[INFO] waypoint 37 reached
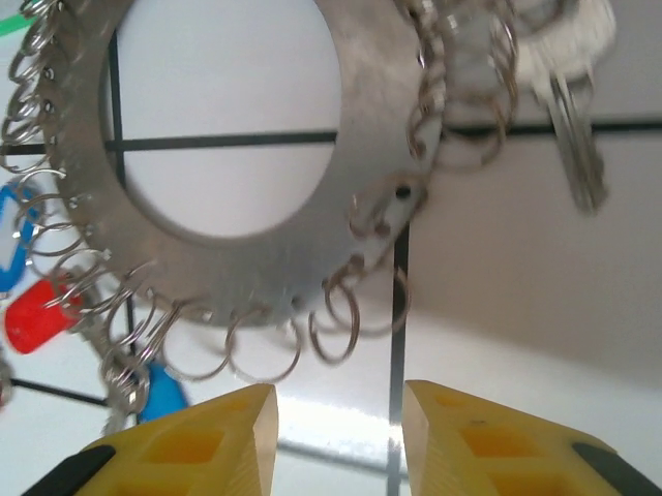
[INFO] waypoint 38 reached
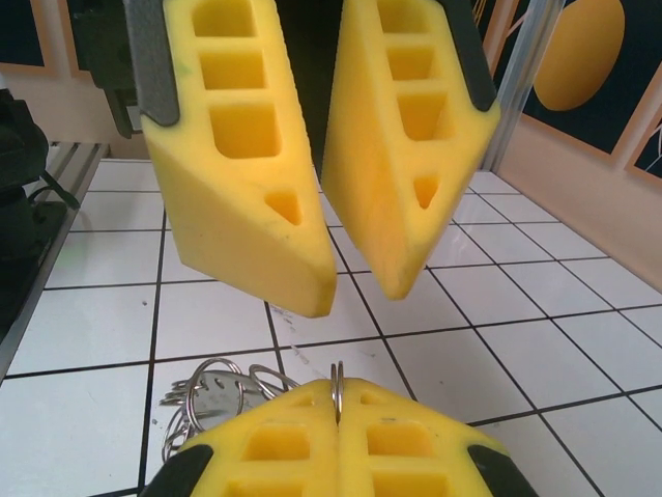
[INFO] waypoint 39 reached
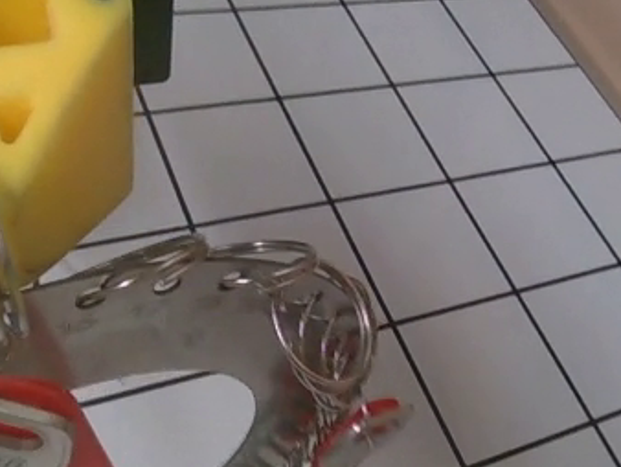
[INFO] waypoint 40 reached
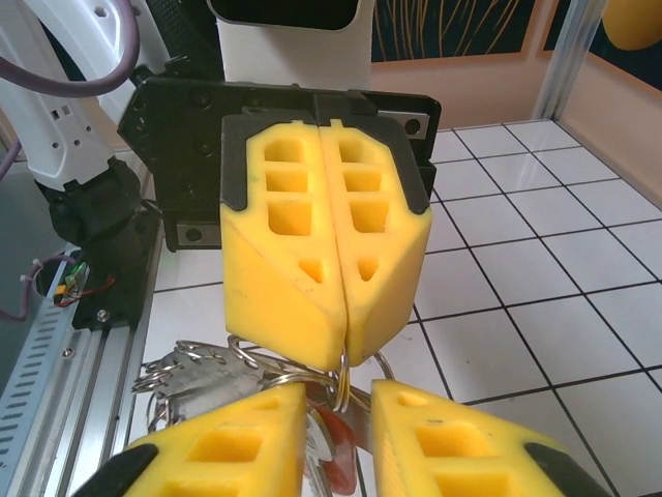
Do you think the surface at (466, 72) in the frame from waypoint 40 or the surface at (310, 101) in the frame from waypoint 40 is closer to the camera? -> surface at (310, 101) in the frame from waypoint 40
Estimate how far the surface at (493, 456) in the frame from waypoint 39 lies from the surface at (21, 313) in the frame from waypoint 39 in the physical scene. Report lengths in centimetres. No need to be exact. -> 38
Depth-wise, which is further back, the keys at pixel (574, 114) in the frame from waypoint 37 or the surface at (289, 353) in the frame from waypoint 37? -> surface at (289, 353) in the frame from waypoint 37
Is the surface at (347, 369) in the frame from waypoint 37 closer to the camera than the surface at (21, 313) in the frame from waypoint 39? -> no
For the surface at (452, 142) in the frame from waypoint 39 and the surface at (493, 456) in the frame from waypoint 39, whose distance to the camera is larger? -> surface at (452, 142) in the frame from waypoint 39
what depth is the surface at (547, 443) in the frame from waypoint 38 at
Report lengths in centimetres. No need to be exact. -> 31
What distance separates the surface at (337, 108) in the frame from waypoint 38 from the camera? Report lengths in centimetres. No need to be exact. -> 10
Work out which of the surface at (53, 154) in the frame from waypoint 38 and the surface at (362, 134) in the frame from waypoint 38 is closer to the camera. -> surface at (362, 134) in the frame from waypoint 38
